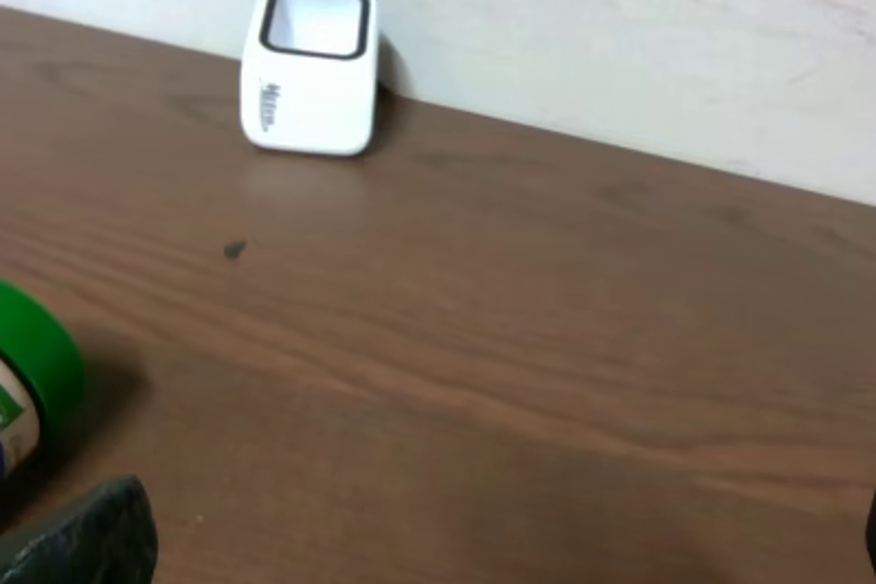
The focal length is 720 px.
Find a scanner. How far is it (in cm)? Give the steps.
Location: (310, 66)
Endpoints: (240, 61), (377, 73)
Apparent size = √((377 - 240)² + (73 - 61)²) = 138 px
Real size ≈ 8.9 cm
Distance from the camera = focal length · real size / apparent size = 720 · 8.9 / 138 = 46.4 cm
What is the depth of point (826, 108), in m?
0.564
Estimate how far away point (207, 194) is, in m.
0.435
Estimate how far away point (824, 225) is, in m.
0.538
